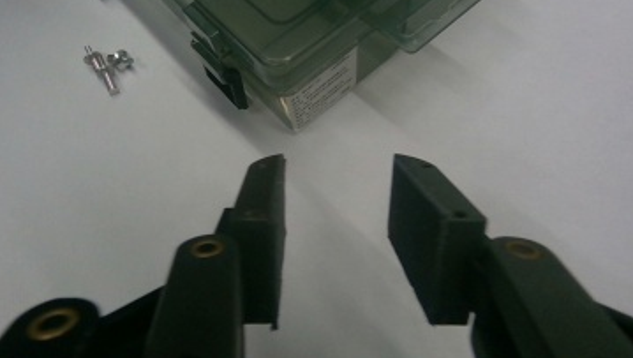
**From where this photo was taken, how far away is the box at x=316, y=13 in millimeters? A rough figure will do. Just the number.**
130

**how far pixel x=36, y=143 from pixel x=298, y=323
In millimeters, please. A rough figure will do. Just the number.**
149

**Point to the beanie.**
No beanie in this image

